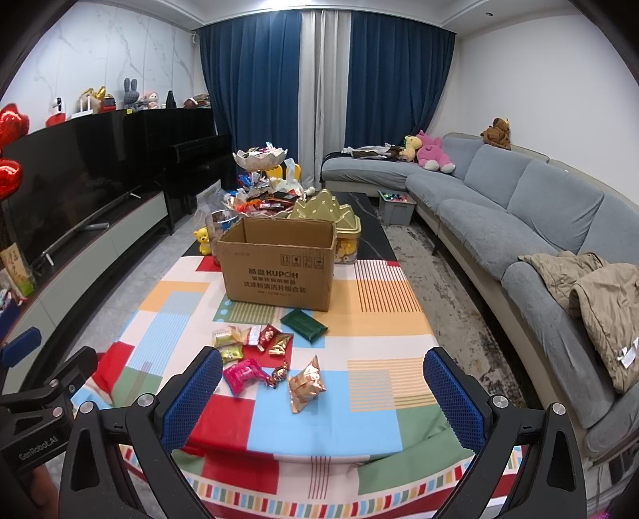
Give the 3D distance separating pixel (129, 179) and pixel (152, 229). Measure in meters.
0.504
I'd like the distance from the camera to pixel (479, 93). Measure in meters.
1.643
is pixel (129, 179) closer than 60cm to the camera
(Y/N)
N
